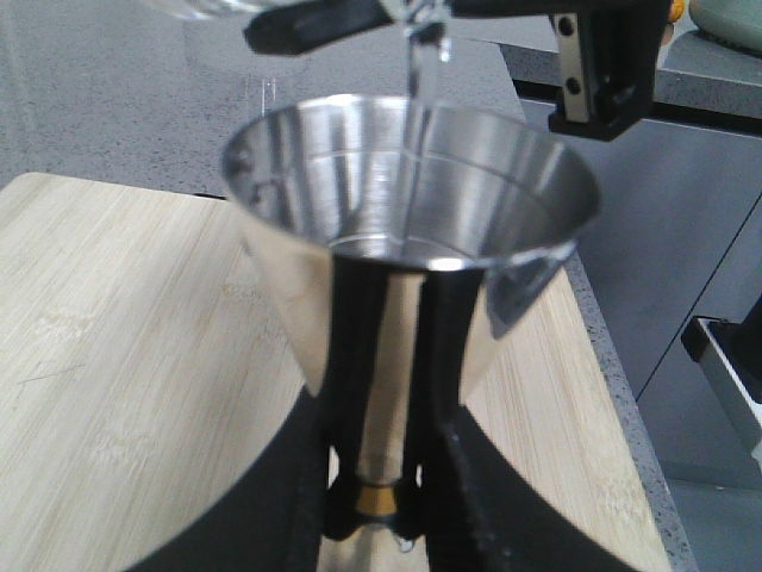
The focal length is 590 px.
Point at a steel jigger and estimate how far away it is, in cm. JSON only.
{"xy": [408, 225], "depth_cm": 13.4}
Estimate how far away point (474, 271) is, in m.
0.070
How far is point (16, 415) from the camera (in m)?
0.187
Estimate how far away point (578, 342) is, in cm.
25.7
